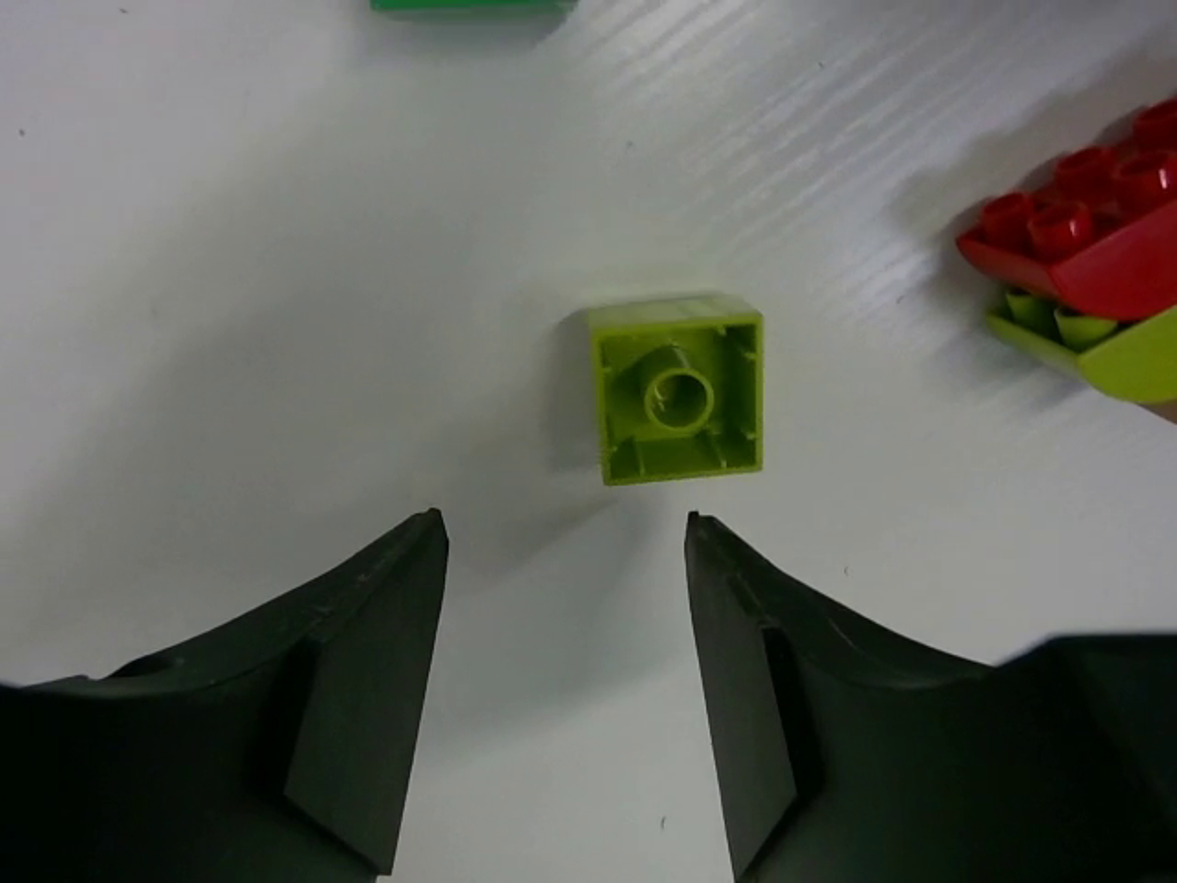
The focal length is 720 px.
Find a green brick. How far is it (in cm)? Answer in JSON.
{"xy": [675, 359], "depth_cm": 13.2}
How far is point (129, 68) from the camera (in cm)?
12.7
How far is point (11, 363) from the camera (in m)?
0.148
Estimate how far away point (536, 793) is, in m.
0.212
